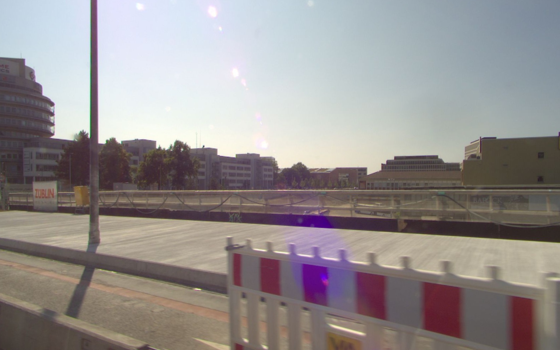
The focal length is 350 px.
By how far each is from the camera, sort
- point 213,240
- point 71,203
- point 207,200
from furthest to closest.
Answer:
point 71,203
point 207,200
point 213,240

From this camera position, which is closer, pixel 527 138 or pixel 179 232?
pixel 179 232

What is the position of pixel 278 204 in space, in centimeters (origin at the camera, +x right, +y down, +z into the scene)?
(-4, 102, 1210)

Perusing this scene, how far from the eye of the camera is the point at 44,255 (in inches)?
345

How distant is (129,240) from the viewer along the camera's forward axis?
9.02 m

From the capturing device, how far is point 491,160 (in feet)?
255

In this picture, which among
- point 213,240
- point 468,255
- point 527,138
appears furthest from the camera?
point 527,138

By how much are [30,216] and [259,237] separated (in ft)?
45.0

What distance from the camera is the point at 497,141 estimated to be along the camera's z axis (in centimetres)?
7736

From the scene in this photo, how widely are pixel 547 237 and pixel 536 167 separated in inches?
3245

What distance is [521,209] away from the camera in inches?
324

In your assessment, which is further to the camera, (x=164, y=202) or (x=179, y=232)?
(x=164, y=202)

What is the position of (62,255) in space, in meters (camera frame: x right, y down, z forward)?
(-5.16, 1.84, 8.28)

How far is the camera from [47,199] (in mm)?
21824

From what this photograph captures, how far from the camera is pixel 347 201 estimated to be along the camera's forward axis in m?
10.7

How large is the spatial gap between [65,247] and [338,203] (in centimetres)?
745

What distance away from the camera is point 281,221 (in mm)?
11994

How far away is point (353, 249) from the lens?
283 inches

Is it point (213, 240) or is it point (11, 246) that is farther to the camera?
point (11, 246)

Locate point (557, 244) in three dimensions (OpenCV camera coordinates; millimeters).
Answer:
(5975, 1435, 7258)

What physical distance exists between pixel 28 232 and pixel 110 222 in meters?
2.74

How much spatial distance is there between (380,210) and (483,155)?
3203 inches

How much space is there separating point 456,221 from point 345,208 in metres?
3.17
